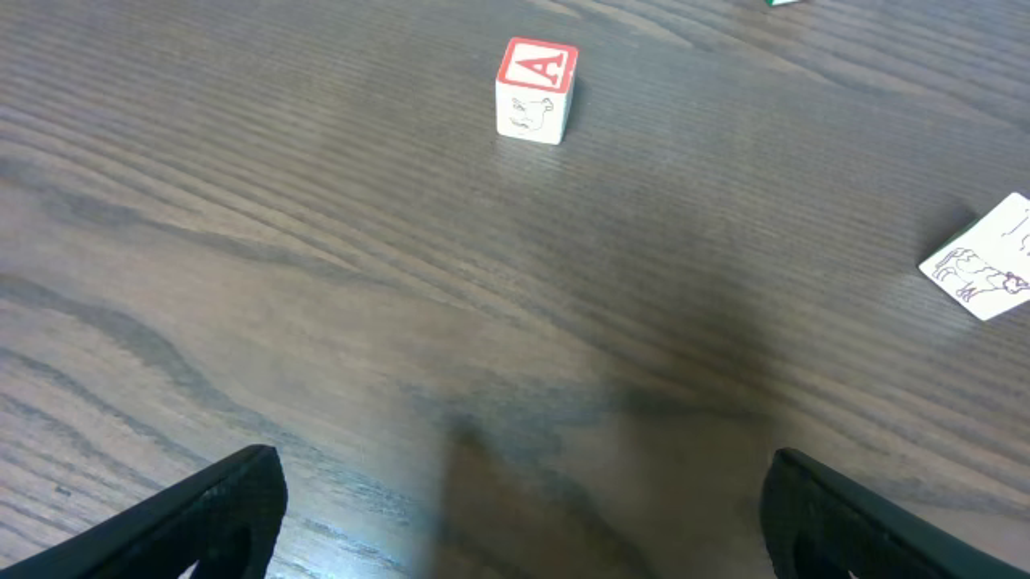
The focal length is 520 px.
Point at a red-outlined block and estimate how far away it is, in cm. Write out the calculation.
Position in the image: (538, 65)
Endpoints: (503, 59), (573, 70)
Span in pixels = sqrt((573 - 503)^2 + (70 - 59)^2) = 71 px
True span ≈ 3.0 cm
Depth = focal length * true span / span in pixels = 520 * 3.0 / 71 = 22.0 cm
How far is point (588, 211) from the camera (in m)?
0.224
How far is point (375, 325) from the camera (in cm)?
19.9
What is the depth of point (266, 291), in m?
0.204
